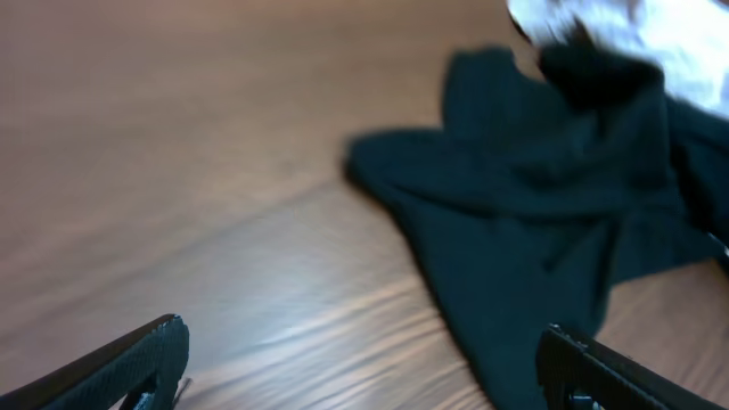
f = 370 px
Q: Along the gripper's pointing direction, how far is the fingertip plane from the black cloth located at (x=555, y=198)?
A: 237mm
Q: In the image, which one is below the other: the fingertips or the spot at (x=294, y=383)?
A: the spot at (x=294, y=383)
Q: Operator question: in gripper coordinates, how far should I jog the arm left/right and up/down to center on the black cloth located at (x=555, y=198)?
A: 174mm right / 71mm down
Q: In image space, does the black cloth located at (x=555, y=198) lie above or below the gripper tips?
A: above
